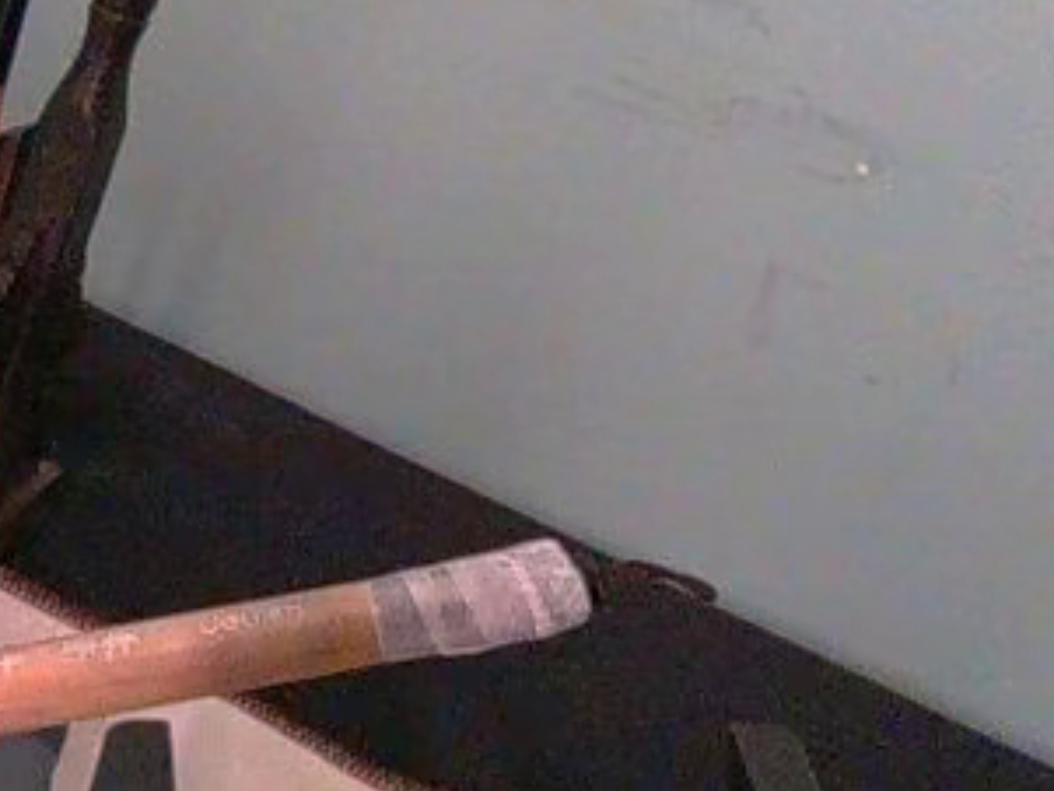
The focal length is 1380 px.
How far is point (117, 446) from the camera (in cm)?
42.3
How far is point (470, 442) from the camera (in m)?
0.48
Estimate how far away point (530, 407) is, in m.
0.47
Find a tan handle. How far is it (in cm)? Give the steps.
Position in the image: (369, 628)
Edges: (206, 610), (223, 695)
Apparent size = sqrt((223 - 206)^2 + (695 - 610)^2) = 87 px
Real size ≈ 1.1 cm
Distance = focal length * real size / apparent size = 1380 * 1.1 / 87 = 17.4 cm
